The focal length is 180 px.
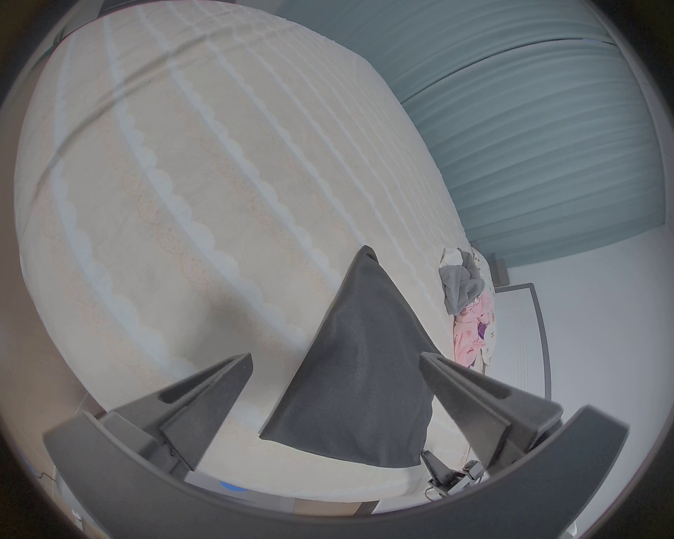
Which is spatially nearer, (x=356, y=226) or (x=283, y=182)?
(x=283, y=182)

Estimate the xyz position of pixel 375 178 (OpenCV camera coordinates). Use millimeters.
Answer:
(72, -168, 312)

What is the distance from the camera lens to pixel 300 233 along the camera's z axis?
18.1cm

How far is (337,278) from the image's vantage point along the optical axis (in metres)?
0.204

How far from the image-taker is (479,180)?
1.083m

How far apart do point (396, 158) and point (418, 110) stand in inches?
44.14

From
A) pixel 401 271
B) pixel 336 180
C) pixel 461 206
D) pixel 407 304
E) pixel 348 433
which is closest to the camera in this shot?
pixel 348 433

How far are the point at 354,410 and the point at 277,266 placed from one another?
0.170 meters

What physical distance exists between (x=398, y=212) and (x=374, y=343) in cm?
26.2

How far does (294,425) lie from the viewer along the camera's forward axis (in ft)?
0.406

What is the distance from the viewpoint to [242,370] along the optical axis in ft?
0.263

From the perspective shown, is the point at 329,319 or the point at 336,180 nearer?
the point at 329,319

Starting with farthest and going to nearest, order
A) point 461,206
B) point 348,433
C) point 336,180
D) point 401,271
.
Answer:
point 461,206, point 401,271, point 336,180, point 348,433

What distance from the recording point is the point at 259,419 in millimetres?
115

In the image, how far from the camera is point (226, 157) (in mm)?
137

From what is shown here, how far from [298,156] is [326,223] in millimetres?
91

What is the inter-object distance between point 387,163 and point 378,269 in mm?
288

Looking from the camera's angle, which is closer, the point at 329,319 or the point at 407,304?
the point at 329,319

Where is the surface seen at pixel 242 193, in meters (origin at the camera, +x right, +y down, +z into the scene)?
(-0.084, -0.068, 0.145)

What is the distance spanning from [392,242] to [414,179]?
1.048 feet

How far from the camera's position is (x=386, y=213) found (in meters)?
0.312

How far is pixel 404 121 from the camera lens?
0.702 meters

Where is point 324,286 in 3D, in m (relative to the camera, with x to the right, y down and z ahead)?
(-0.012, 0.018, 0.190)
